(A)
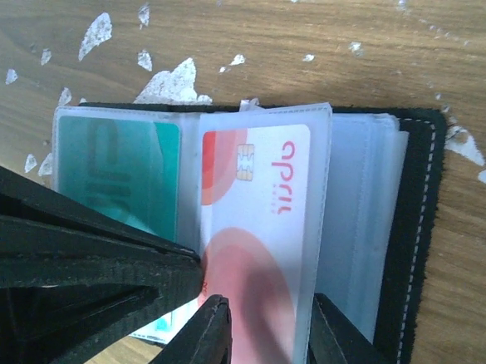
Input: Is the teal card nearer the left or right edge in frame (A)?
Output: Left.
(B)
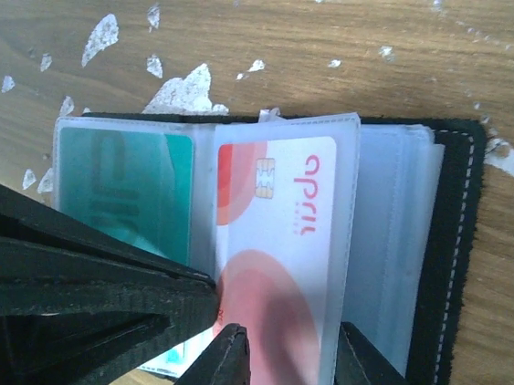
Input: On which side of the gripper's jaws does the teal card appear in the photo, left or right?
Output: Left.
